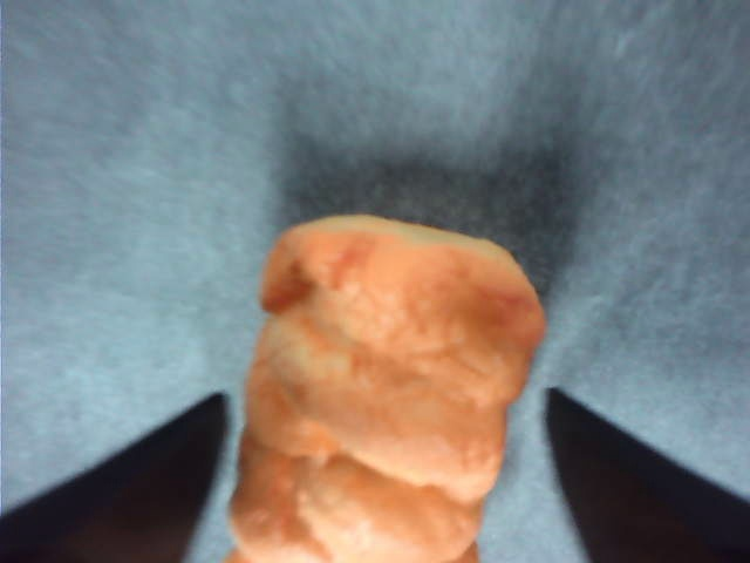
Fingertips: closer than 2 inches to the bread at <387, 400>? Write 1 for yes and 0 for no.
1
